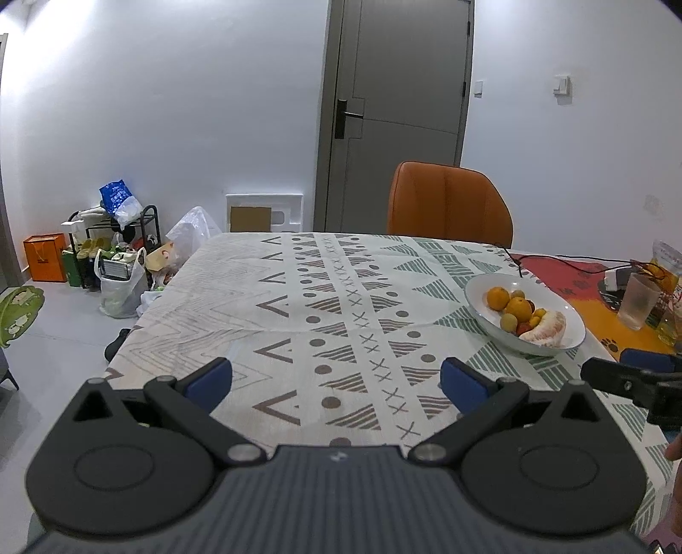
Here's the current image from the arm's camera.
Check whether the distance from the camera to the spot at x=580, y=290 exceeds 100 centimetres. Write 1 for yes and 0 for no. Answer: 0
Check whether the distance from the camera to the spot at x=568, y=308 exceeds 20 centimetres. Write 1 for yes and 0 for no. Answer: 1
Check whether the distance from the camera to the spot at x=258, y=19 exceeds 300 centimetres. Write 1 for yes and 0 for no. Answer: 0
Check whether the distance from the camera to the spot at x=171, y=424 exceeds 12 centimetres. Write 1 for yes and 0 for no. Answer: 0
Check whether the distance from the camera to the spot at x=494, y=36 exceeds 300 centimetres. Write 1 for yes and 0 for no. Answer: 0
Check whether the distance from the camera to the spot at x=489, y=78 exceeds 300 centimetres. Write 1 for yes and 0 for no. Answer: 0
